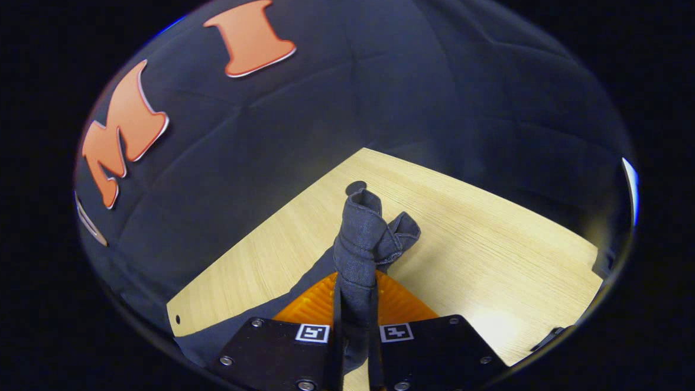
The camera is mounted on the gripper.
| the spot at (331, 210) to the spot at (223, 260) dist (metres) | 0.370 |
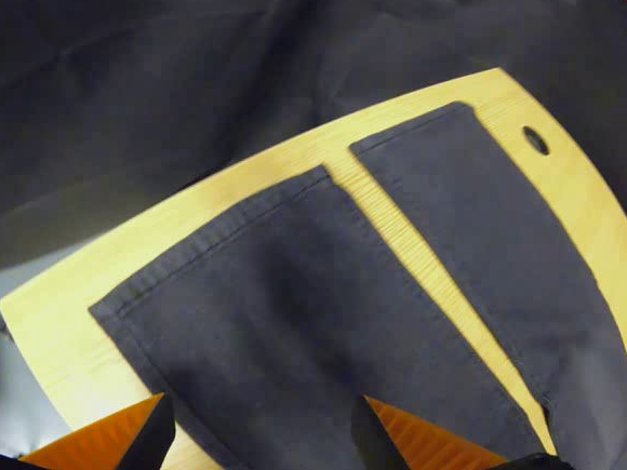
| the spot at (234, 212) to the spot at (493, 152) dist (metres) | 0.323 |
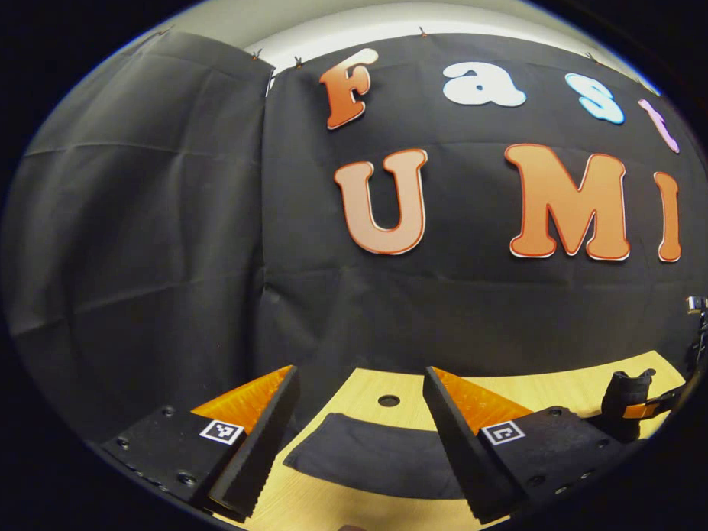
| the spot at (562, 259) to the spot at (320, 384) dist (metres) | 0.840 |
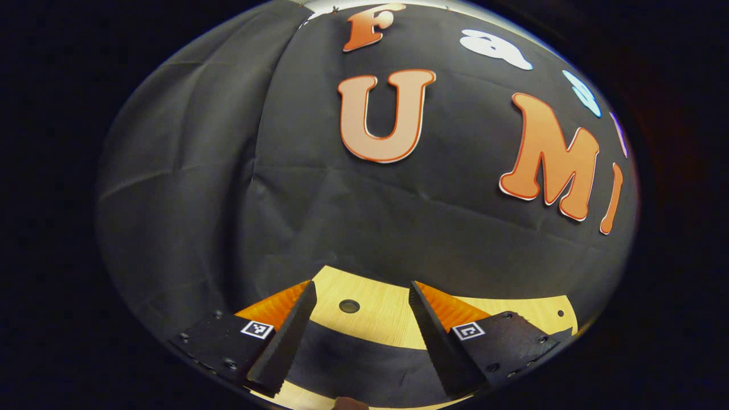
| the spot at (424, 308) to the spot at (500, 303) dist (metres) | 0.569 |
